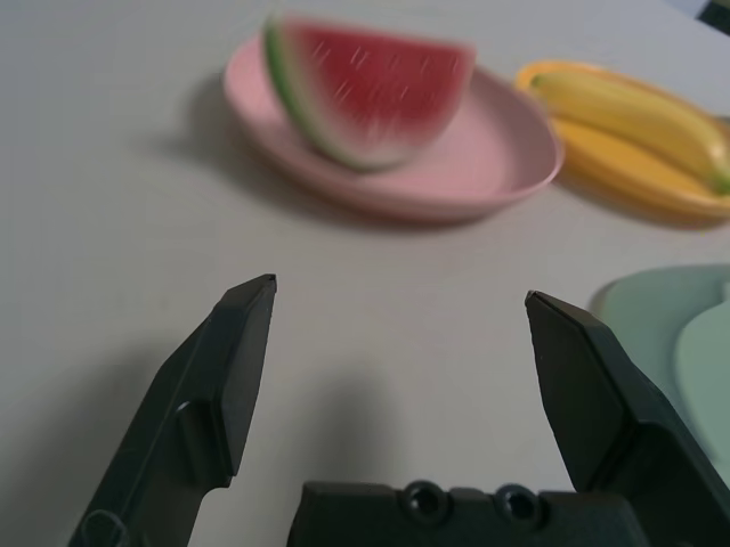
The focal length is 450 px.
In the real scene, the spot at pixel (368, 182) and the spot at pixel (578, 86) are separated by 0.215 meters, point to point.
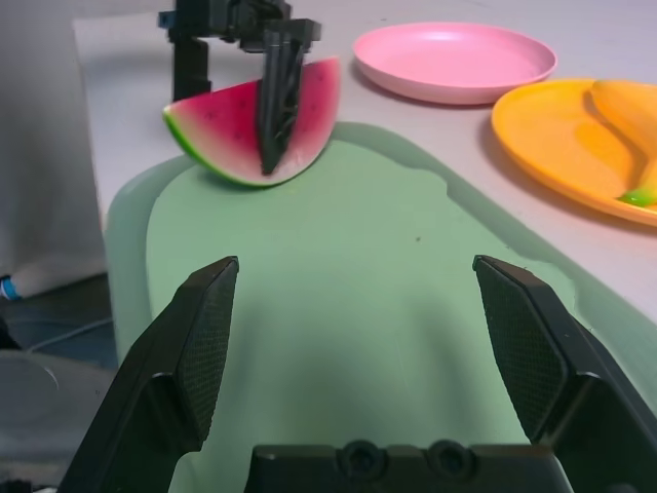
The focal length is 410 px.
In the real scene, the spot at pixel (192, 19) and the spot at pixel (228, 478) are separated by 0.262 meters, point to point.
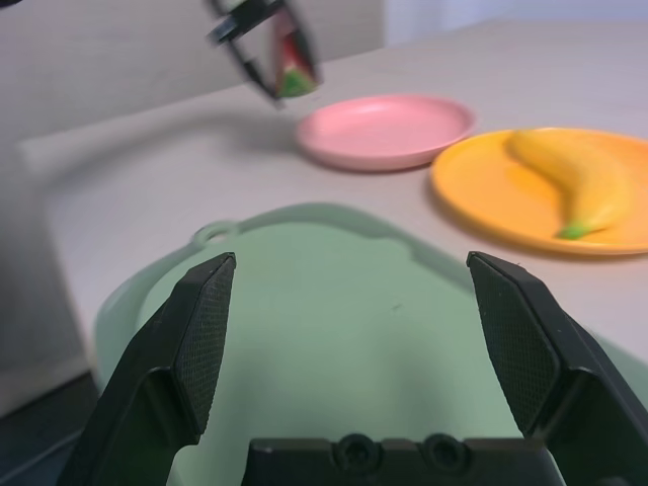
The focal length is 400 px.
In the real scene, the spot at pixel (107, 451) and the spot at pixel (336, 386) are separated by 0.142 meters, point to point.
